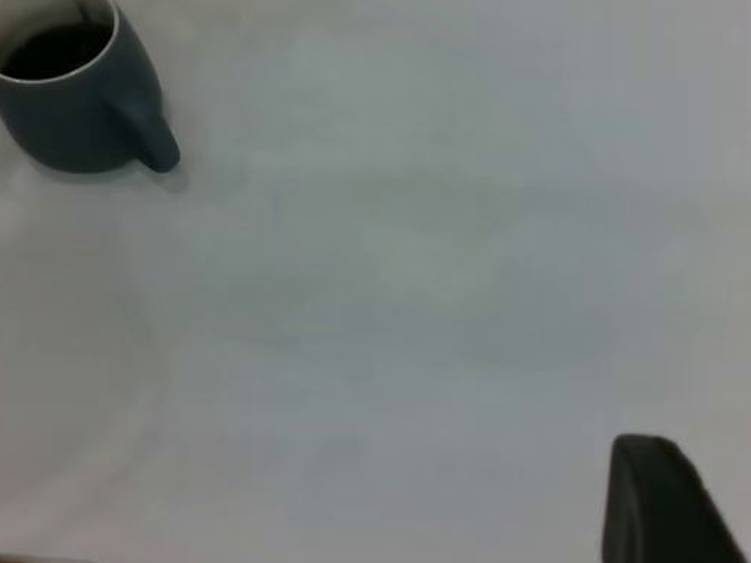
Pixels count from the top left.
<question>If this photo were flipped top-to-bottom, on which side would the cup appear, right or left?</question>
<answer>left</answer>
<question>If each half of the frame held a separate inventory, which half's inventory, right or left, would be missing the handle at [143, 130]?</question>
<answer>right</answer>
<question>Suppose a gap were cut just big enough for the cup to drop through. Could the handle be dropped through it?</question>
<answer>yes</answer>
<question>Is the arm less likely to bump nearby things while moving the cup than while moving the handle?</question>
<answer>no</answer>
